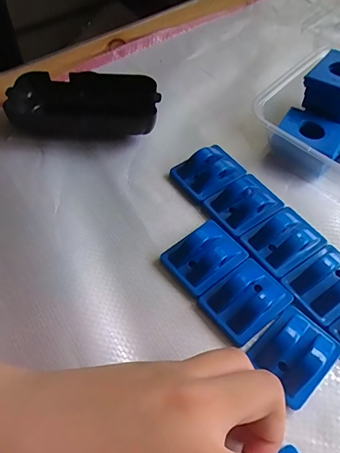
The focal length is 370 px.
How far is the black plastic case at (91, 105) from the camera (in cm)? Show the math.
Endpoints: (2, 104), (157, 109)
Actual span ~ 12.0 cm
Apparent span = sqrt((157 - 2)**2 + (109 - 104)**2) = 155 px
Distance from the camera = focal length * actual span / apparent span = 370 * 12.0 / 155 = 28.6 cm
